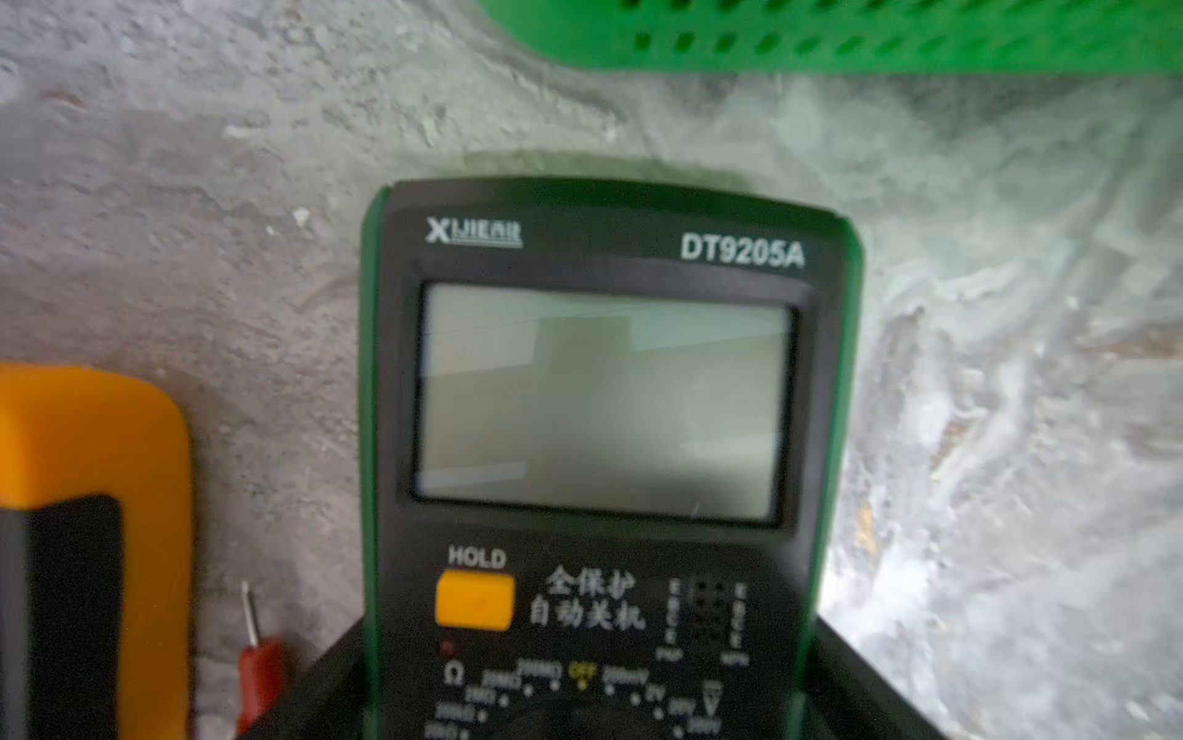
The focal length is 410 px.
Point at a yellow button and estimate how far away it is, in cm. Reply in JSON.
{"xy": [474, 597], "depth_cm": 6.7}
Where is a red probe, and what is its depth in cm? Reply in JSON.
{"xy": [260, 661], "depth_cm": 9.3}
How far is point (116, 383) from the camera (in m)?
0.077
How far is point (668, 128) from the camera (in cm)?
9.2
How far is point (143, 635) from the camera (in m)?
0.081
